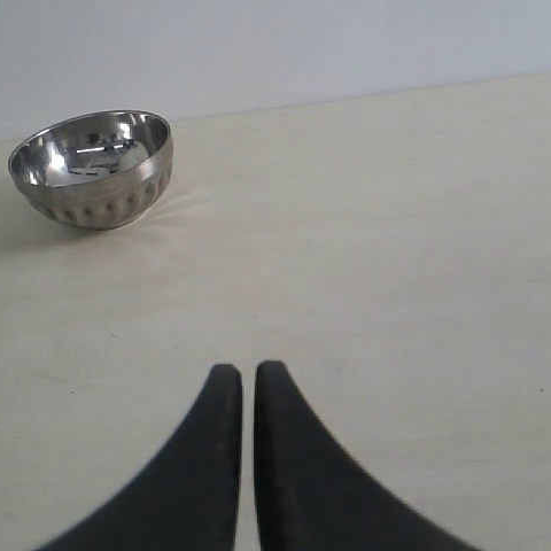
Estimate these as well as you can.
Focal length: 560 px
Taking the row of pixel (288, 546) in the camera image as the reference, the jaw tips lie above it.
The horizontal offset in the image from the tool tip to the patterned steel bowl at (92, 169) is 13.5 centimetres left.
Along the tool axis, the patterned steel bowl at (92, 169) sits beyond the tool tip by 40.0 centimetres.
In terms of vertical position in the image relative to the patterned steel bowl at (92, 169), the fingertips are further down.
